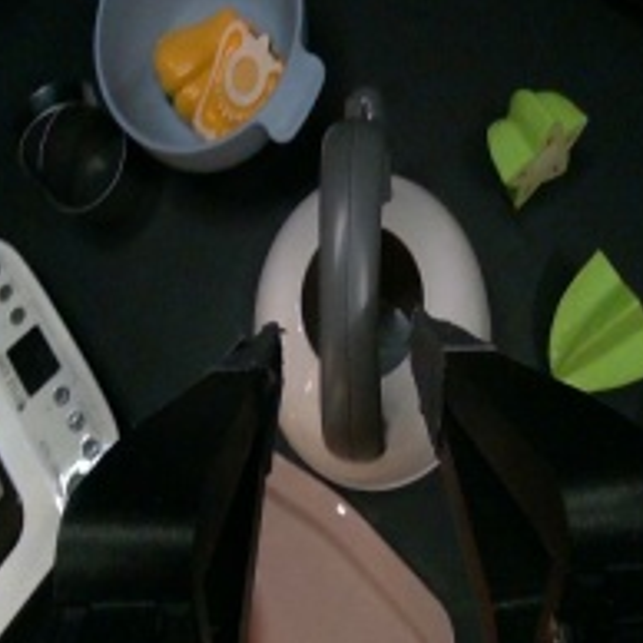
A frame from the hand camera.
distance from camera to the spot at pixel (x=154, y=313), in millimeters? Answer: It's about 335 millimeters away.
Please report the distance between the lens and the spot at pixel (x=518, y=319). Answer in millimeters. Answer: Estimated at 286 millimeters.
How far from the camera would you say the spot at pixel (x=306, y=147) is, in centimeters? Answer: 33.1 centimeters from the camera.
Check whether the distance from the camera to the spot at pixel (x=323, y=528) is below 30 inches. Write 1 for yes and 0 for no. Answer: 1
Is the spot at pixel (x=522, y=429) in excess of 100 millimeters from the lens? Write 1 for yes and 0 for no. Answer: 0
